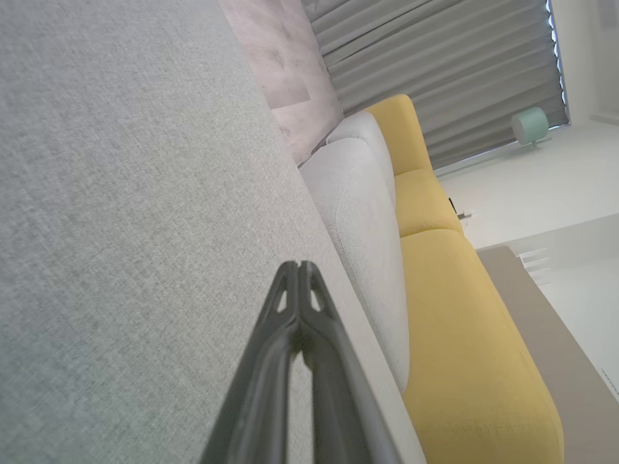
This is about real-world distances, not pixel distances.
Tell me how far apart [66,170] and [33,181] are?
0.047ft

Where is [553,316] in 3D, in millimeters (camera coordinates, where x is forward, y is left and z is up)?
(1271, -990, -342)

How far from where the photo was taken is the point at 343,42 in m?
3.25

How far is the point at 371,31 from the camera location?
10.398 ft

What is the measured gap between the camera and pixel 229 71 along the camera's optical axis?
11.98 inches

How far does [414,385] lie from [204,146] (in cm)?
88.9

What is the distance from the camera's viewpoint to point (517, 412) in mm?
724

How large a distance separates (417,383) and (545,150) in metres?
2.92

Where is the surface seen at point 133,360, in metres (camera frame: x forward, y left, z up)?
(0.128, 0.075, -0.055)

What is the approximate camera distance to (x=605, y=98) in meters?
2.98

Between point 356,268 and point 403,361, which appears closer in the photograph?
point 356,268

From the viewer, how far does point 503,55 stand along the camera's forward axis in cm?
306.8

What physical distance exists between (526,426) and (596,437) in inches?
13.99

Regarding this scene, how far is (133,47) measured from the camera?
188 millimetres

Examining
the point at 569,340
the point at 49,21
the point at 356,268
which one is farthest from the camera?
the point at 569,340

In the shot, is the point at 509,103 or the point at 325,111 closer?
the point at 325,111

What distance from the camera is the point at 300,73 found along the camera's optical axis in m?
2.21

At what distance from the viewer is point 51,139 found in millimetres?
125

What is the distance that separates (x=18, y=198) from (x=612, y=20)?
156.36 inches

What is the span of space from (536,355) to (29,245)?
1.47m

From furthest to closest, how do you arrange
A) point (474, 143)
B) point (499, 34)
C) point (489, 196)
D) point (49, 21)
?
1. point (474, 143)
2. point (499, 34)
3. point (489, 196)
4. point (49, 21)

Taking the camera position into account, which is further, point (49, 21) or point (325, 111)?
point (325, 111)

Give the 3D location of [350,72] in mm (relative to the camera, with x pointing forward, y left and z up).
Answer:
(3354, -424, 1665)
